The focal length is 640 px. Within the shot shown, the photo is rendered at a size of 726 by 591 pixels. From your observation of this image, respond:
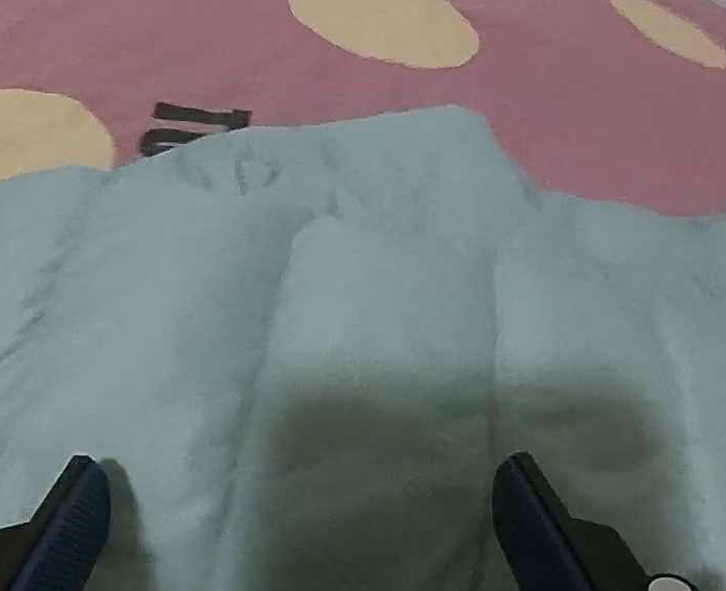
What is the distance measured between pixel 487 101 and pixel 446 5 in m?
0.113

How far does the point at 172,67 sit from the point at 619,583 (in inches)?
10.76

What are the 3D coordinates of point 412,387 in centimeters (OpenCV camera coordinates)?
(1.2, 2.2, 15.3)

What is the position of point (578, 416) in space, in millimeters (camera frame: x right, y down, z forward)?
(66, 36, 182)

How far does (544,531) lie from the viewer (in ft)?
0.300

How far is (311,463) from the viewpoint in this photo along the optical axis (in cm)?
13.4

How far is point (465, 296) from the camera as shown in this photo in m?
0.181

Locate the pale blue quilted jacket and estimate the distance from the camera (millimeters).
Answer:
[407, 361], 158 millimeters

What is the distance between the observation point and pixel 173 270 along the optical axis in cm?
15.8

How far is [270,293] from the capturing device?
0.526 feet

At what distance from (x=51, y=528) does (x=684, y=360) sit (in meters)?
0.210

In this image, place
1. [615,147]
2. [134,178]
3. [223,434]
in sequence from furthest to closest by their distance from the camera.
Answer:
[615,147]
[134,178]
[223,434]

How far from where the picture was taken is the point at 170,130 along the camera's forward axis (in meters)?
0.242

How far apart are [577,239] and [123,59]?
0.216m

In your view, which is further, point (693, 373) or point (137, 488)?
point (693, 373)

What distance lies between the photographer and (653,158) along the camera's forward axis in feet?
1.023

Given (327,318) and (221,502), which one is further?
(327,318)

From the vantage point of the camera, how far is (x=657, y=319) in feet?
0.728
